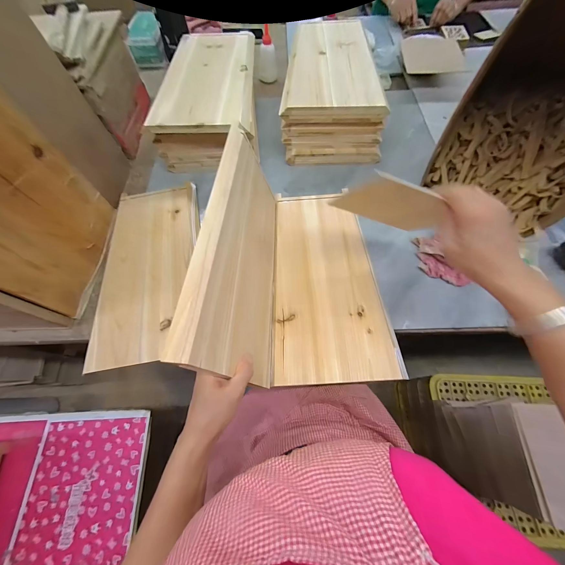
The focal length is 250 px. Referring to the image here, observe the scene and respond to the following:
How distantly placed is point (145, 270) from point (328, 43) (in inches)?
30.15

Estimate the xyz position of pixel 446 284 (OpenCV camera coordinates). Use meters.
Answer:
(0.339, 0.004, 0.513)

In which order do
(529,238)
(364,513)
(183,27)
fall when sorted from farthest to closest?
(183,27)
(529,238)
(364,513)

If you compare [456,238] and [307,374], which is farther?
[307,374]

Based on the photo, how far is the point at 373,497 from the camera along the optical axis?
0.197 m

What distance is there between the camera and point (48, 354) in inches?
34.23

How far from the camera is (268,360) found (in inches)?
17.51

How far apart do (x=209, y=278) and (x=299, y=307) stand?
9.30 inches

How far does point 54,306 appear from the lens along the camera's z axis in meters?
0.481

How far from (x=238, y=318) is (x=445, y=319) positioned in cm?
40.3

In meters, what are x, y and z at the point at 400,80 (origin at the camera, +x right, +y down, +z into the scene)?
(0.400, -0.682, 0.842)

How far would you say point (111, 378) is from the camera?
107.8cm

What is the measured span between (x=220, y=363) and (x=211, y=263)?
0.402ft

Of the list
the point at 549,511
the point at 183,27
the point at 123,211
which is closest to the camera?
the point at 549,511

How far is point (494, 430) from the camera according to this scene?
52.3cm

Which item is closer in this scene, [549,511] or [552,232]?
[549,511]

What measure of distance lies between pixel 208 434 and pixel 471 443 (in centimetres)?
64.2

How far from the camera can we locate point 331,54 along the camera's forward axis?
0.652 meters

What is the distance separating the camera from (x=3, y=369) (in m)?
0.749

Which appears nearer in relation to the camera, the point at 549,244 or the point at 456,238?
the point at 456,238

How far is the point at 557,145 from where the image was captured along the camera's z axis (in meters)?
0.458

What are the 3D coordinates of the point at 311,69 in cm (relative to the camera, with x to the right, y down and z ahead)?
(7.2, -53.6, 62.6)

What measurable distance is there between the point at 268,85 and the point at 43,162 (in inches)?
28.90
